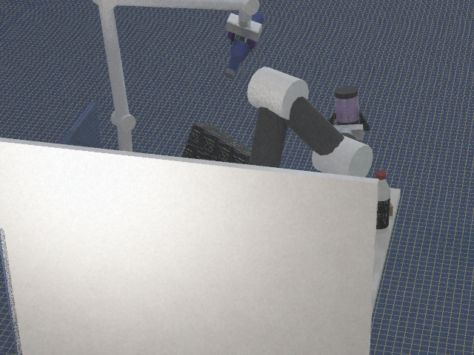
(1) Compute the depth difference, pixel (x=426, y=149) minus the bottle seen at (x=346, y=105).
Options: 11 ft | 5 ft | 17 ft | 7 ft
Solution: 7 ft
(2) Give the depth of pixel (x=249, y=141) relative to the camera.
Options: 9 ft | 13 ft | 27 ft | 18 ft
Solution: 18 ft
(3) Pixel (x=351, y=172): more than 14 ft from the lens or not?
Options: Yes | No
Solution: No
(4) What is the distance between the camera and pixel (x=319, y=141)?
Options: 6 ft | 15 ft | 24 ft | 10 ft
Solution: 10 ft
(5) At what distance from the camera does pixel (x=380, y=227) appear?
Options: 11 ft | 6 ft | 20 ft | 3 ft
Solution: 11 ft
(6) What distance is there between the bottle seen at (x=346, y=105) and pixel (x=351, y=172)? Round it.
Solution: 1 ft
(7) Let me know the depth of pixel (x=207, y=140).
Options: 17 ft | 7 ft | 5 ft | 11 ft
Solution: 11 ft
